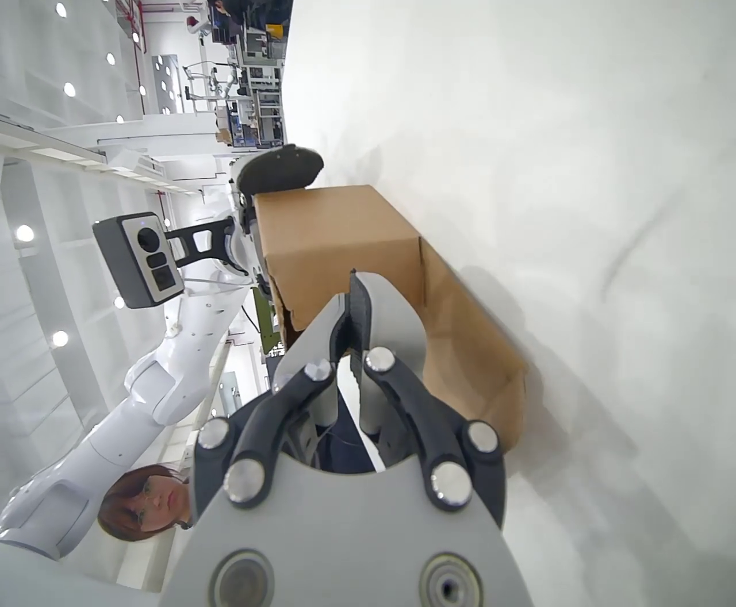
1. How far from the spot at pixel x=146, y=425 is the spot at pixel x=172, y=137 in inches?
256.2 inches.
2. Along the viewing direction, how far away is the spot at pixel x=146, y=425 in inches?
16.9 inches.
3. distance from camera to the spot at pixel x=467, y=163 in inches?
4.0 inches.
